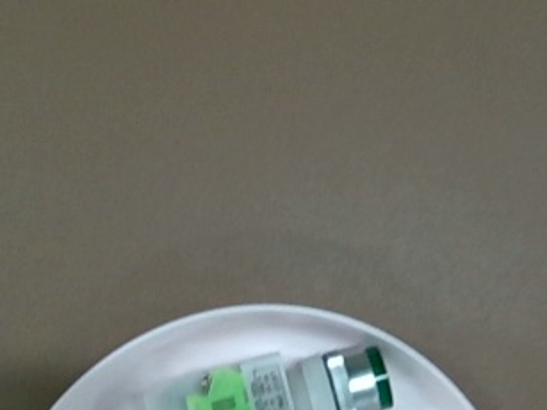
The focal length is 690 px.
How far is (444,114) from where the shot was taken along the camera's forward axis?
27.6 cm

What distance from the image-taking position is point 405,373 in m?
0.242

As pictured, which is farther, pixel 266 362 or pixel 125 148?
pixel 125 148

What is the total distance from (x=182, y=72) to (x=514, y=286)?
0.155 meters

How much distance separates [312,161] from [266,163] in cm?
1.8

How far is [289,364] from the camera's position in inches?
9.32

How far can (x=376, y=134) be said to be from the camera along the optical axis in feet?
0.901

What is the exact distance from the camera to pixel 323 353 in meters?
0.239

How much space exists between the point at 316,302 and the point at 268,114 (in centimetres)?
7.6

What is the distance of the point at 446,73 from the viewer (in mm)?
279

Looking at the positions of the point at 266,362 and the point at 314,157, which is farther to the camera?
the point at 314,157

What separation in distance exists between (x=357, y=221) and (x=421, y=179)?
0.102ft

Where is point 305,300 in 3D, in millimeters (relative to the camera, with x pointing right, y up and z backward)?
(13, -37, -263)

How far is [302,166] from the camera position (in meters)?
0.272

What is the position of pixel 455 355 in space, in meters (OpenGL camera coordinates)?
(0.070, -0.058, -0.259)

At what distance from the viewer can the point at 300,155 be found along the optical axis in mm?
273

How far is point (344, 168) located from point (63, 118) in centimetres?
11.0

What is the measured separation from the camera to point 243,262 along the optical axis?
265mm

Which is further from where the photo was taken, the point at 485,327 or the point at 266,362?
the point at 485,327

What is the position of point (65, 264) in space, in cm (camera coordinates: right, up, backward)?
(-7.7, -2.3, -26.5)

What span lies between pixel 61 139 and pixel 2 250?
1.84 inches
